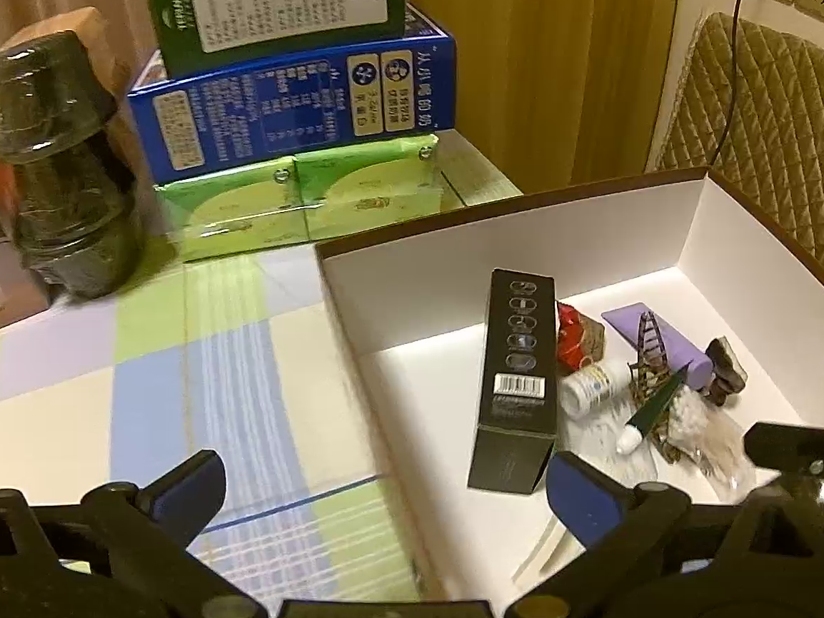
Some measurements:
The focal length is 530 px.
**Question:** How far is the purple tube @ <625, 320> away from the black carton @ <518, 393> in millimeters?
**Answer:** 187 millimeters.

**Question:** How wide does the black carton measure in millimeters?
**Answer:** 43 millimeters.

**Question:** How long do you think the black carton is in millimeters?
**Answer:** 145 millimeters.

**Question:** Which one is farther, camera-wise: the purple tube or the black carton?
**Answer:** The purple tube.

